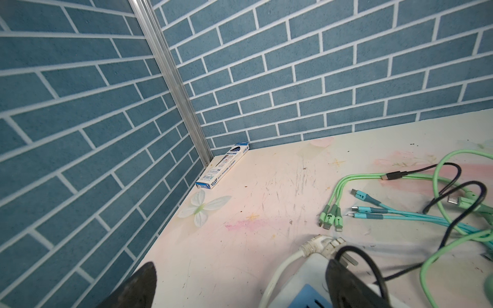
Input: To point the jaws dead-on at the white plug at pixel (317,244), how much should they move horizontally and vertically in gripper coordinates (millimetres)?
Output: Right: 102 millimetres / down: 94 millimetres
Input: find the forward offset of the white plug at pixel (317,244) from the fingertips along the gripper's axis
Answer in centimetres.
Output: 9.6 centimetres
